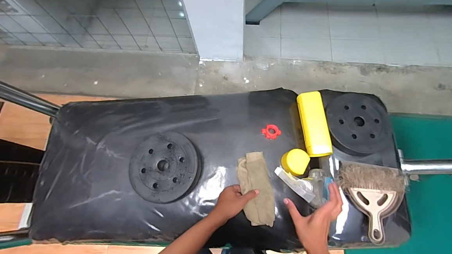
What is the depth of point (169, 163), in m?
0.583
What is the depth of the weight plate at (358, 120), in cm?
63.8
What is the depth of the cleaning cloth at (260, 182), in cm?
54.3
